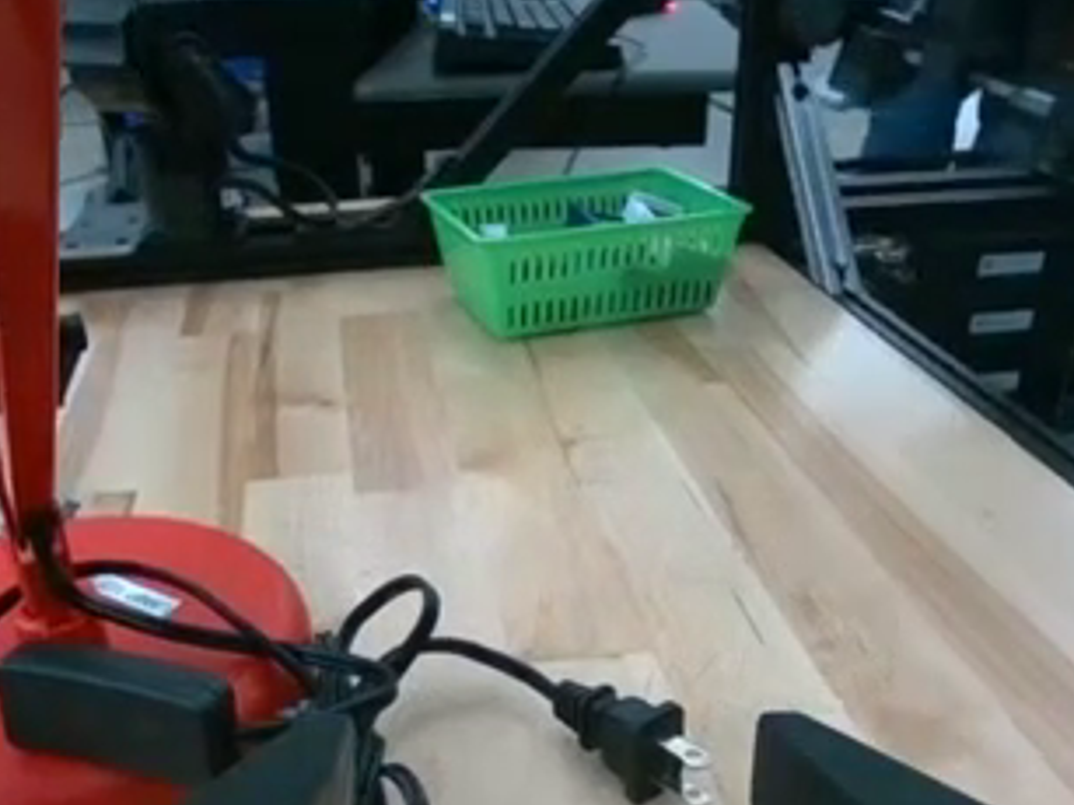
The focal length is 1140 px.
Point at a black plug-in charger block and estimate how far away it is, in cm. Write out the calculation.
Location: (120, 708)
Edges: (103, 766), (126, 656)
Size in the image = sqrt((126 - 103)^2 + (766 - 656)^2) = 112 px
Actual size: about 2.7 cm
Distance from the camera = focal length * actual size / size in the image = 1140 * 2.7 / 112 = 27.5 cm
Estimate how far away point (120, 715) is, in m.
0.260
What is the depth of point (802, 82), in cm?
66.2
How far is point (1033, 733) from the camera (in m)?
0.311
